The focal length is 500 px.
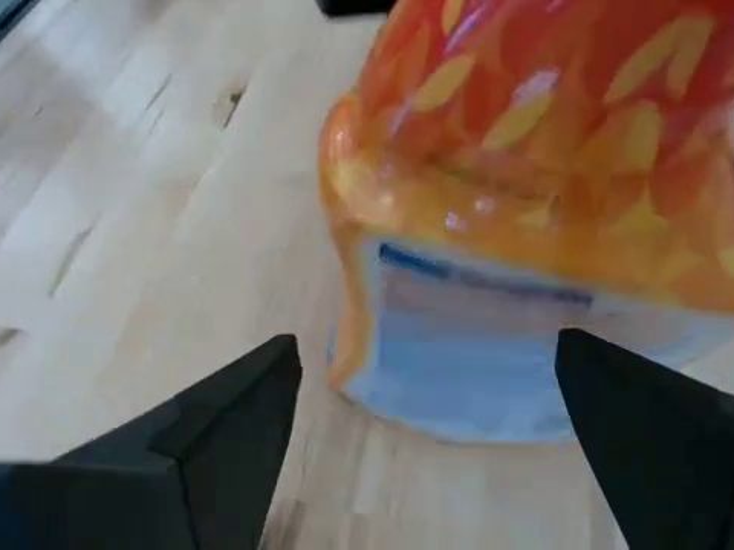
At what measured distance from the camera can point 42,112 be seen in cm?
31.8

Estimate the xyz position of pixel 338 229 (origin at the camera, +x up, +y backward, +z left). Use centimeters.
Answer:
(1.0, -10.6, 0.6)

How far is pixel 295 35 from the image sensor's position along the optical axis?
35.1cm

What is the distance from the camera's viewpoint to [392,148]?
9.6cm

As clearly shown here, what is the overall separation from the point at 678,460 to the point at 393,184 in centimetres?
6.5

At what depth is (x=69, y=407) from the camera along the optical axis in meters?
0.22

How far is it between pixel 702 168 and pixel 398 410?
136 millimetres

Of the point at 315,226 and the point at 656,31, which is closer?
the point at 656,31

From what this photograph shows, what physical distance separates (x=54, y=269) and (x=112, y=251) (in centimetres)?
2.9

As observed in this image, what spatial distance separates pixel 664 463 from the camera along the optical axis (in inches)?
2.75

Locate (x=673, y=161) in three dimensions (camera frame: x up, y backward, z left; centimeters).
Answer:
(1.9, -8.1, -5.2)

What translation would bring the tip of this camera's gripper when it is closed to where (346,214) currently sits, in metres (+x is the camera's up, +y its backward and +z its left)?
(0.031, 0.008, 0.019)

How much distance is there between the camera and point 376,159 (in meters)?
0.10

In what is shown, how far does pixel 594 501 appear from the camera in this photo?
19.5 cm

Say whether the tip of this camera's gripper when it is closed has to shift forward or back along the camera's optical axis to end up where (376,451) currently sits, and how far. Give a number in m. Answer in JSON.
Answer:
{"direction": "forward", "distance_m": 0.100}

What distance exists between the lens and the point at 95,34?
357mm

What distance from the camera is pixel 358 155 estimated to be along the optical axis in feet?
0.33

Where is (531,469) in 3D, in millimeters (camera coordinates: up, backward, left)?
(-81, -202, -68)

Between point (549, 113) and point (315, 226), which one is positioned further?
point (315, 226)

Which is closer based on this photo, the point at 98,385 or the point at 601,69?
the point at 601,69

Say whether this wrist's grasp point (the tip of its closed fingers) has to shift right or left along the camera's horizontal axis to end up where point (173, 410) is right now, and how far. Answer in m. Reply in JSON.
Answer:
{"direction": "left", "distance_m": 0.043}

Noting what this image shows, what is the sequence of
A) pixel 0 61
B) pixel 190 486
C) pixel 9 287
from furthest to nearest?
pixel 0 61
pixel 9 287
pixel 190 486

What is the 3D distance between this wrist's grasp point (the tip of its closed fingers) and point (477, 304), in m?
0.02

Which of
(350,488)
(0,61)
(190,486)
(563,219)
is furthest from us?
(0,61)

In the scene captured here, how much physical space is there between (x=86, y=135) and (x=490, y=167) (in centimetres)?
29.9

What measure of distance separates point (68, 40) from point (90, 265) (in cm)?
19.7

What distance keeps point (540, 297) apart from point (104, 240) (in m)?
0.24
